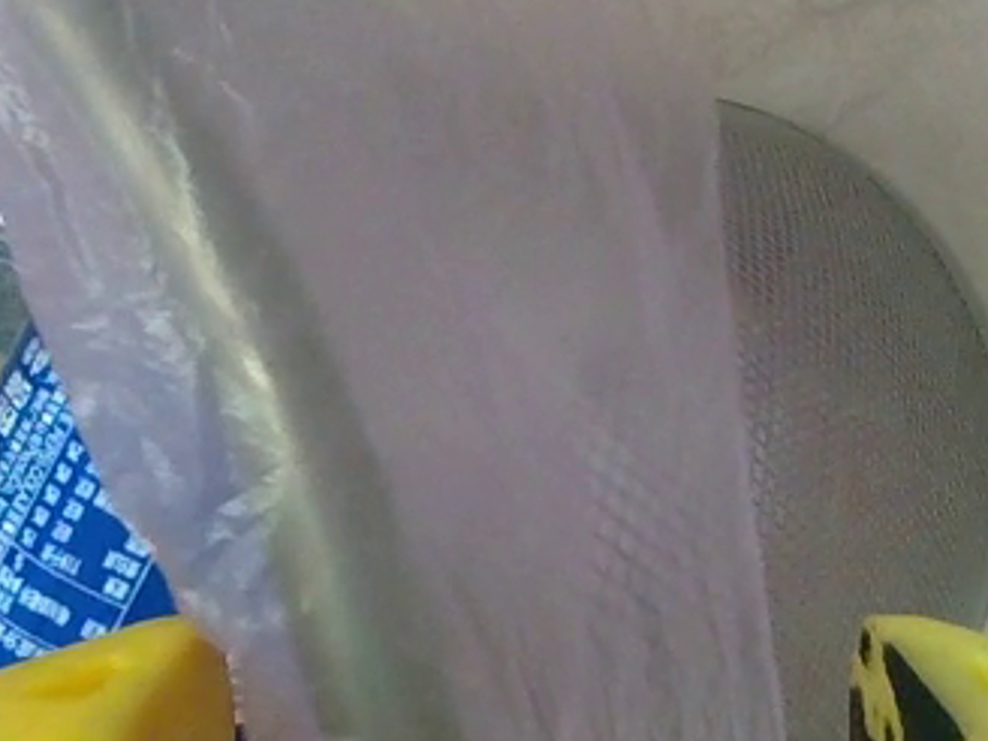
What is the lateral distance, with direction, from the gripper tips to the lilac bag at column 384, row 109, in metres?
0.013 metres left.
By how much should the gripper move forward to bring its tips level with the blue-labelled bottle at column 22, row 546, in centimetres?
4.4 centimetres.
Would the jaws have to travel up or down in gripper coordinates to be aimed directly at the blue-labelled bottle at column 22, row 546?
Down.
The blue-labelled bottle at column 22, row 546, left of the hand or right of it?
Left.
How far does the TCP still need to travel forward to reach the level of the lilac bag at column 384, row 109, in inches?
0.9 inches.
